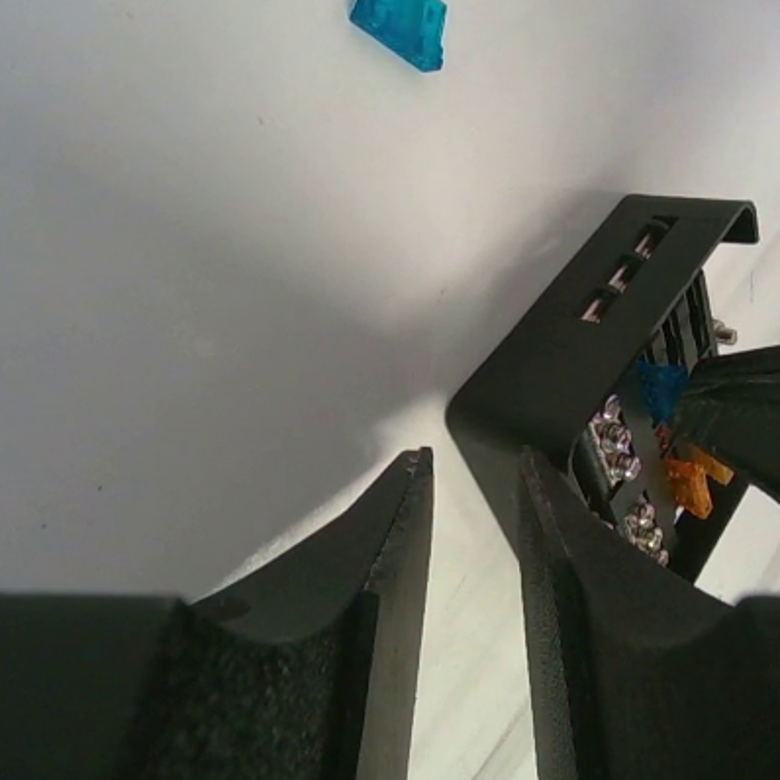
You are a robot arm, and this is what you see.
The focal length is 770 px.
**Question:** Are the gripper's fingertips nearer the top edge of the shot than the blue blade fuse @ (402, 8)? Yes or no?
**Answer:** No.

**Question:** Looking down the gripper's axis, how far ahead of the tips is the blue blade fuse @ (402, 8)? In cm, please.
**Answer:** 5.0 cm.

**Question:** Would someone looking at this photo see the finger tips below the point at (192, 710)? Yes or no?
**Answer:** No.

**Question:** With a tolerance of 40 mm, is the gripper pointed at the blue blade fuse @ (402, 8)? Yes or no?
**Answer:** No.

